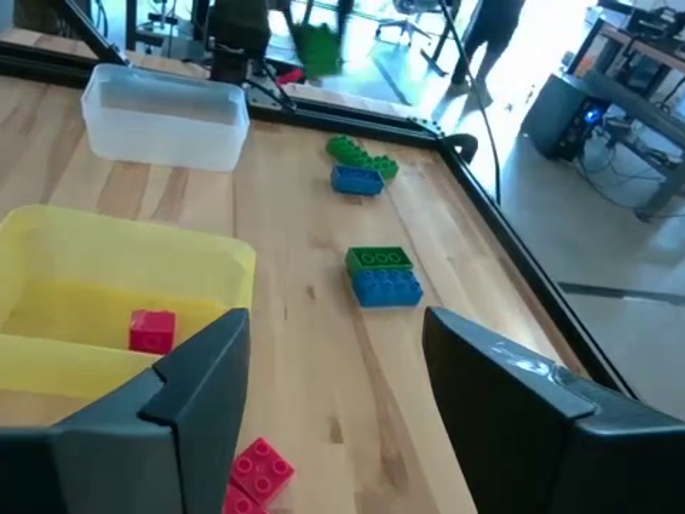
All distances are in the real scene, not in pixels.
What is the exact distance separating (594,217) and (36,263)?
10.052 feet

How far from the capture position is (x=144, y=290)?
38.8 centimetres

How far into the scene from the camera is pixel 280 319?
413 millimetres

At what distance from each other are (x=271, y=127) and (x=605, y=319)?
1905 mm

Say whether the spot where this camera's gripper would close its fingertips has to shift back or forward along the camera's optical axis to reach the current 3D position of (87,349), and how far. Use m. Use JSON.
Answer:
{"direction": "forward", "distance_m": 0.151}

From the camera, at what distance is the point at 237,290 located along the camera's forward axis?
0.382 meters

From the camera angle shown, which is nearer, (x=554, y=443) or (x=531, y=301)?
(x=554, y=443)

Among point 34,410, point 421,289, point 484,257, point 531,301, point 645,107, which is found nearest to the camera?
point 34,410

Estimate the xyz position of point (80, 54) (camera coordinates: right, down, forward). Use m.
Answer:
(-0.397, -0.307, 0.673)

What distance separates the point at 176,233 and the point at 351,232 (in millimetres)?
236

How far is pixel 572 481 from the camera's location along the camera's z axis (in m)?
0.064

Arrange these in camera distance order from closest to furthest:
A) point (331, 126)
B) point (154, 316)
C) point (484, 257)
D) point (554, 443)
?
point (554, 443)
point (154, 316)
point (484, 257)
point (331, 126)

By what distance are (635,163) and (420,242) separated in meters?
3.561

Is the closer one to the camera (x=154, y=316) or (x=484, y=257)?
(x=154, y=316)

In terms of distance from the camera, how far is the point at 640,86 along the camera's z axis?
3.514m

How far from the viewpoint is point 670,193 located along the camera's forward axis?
9.774ft

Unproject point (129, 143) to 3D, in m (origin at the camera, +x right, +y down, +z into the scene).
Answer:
(-0.242, -0.129, 0.510)

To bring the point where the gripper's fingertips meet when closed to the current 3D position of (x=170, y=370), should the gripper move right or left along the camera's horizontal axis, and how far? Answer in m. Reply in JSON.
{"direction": "left", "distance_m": 0.029}

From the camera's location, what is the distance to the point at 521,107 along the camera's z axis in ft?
12.560

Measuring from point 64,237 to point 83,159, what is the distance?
0.197 metres

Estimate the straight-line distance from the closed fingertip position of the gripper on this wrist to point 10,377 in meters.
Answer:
0.279

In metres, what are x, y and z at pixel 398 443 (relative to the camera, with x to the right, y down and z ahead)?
(0.042, 0.140, 0.355)

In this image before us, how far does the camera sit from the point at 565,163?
3.484m

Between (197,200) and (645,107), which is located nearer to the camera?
(197,200)

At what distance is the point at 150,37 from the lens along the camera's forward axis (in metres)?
2.548

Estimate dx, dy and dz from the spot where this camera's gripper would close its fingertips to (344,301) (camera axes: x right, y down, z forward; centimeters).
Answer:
(0.0, 2.5, 34.5)

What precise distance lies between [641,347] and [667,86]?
237.6 centimetres
